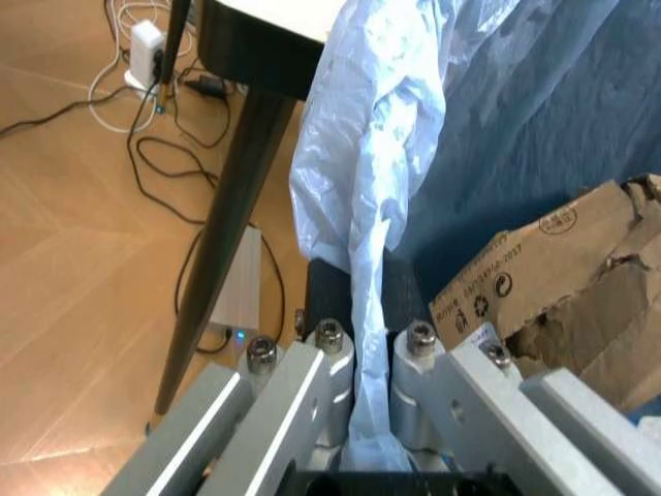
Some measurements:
farthest of the spot at pixel (45, 82) and the spot at pixel (219, 291): the spot at pixel (45, 82)
farthest of the spot at pixel (22, 415) and the spot at pixel (165, 45): the spot at pixel (165, 45)
farthest of the spot at pixel (191, 167) and the spot at pixel (52, 368): the spot at pixel (191, 167)
distance camera to the spot at pixel (106, 461): 67.6 centimetres
3D dist the spot at pixel (106, 461) to the spot at pixel (165, 45): 88.3 centimetres
Euclidean the spot at pixel (191, 167)–the spot at pixel (45, 82): 43.0 centimetres
